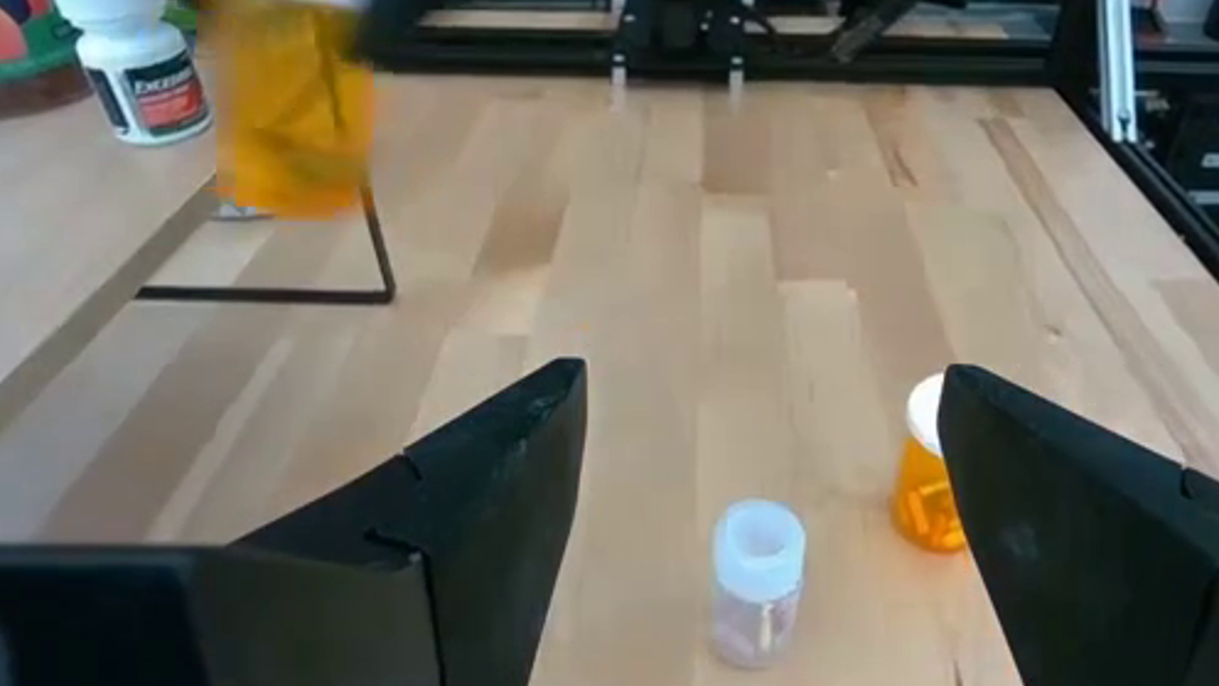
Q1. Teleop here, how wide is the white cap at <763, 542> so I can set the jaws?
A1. 3.1 cm

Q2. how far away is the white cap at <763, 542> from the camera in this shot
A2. 27.7 cm

